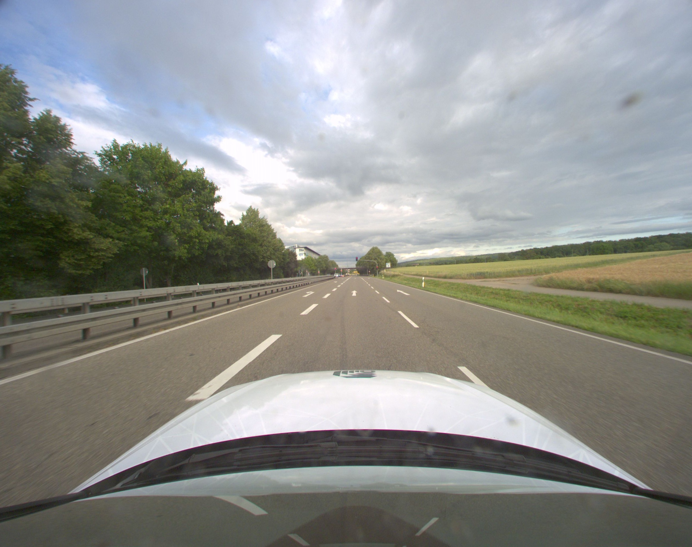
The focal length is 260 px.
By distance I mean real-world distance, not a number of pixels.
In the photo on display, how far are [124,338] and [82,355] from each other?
1105 mm

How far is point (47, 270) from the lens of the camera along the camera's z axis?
51.2 ft

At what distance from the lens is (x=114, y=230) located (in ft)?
59.5

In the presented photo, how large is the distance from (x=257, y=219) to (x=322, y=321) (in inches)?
1718

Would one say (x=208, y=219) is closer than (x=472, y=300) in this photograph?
No

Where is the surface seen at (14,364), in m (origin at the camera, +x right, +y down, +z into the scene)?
(-5.45, 1.48, 4.19)

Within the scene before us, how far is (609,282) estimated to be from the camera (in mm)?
14676

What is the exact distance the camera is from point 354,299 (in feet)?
48.3

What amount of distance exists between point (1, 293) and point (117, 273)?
6.88 meters

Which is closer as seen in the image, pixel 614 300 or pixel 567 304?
pixel 614 300

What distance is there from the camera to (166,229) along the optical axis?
71.4 feet

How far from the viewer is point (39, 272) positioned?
49.9 ft

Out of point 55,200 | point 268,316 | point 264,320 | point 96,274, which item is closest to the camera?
point 264,320

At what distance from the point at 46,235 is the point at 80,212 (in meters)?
2.51

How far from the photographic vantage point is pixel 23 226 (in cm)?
1363

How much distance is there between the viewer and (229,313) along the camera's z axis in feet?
33.3

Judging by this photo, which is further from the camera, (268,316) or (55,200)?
(55,200)

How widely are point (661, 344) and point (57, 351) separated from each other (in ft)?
38.1

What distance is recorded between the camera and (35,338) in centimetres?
473

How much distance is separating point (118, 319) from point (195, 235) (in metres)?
20.1

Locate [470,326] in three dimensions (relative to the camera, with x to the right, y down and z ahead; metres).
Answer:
(3.22, 1.44, 6.99)

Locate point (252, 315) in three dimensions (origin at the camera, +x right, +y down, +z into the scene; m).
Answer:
(-3.69, 1.59, 9.67)

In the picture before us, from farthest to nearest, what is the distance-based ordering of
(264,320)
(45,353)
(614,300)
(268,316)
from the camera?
(614,300) → (268,316) → (264,320) → (45,353)
